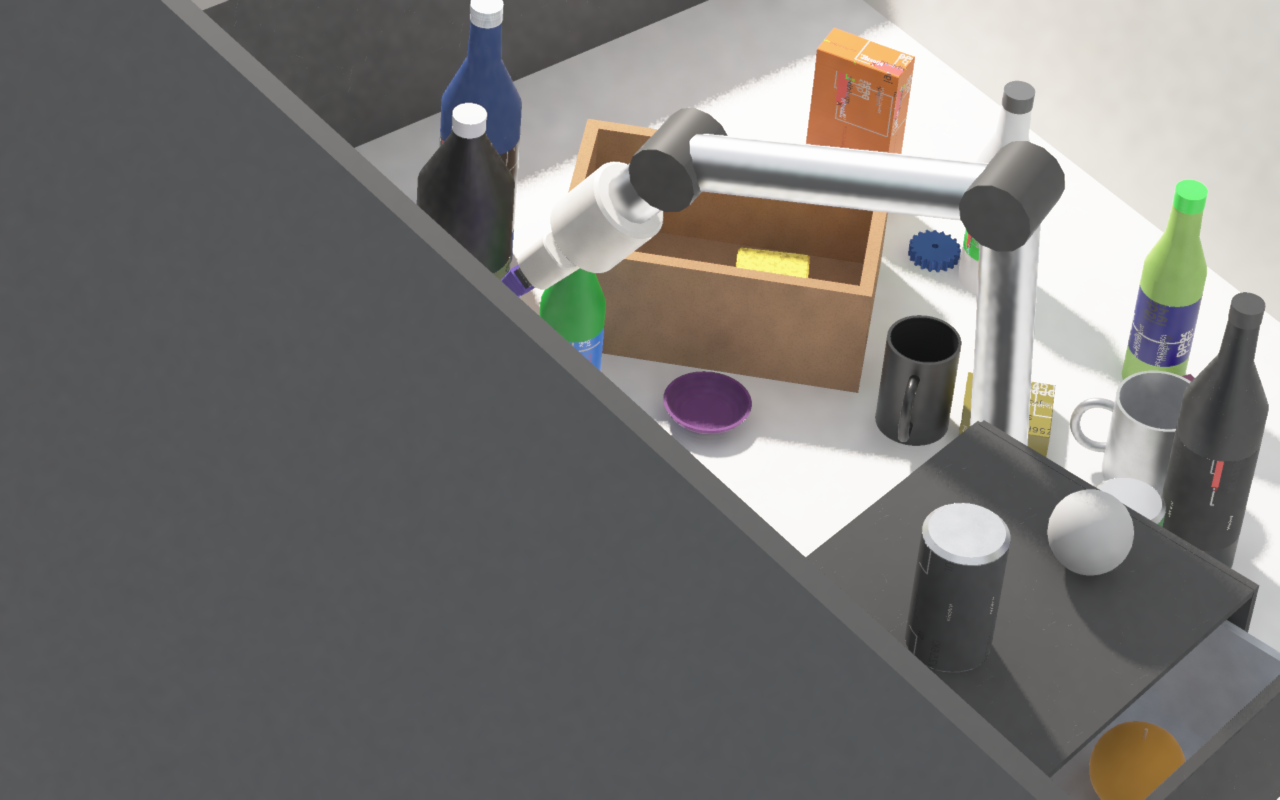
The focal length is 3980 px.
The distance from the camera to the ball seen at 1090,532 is 3.06 metres.
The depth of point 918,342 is 3.71 metres.
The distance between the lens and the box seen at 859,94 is 3.87 metres.
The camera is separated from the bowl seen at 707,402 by 3.73 metres.
